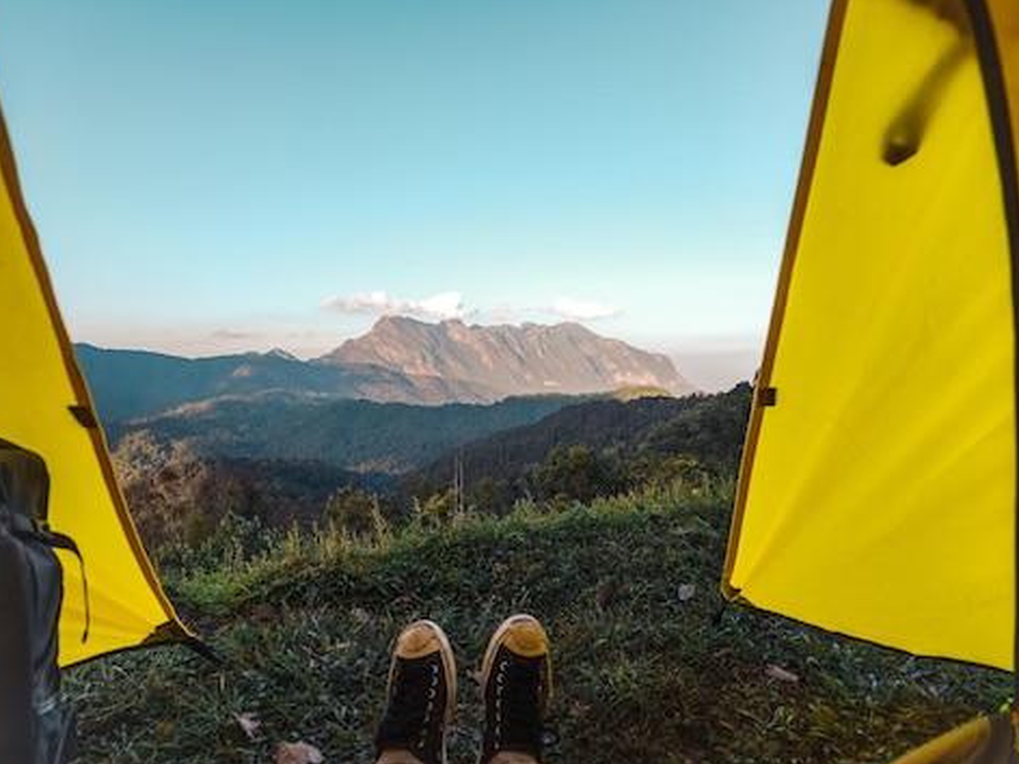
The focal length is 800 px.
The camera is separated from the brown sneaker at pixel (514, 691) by 95.8 cm.
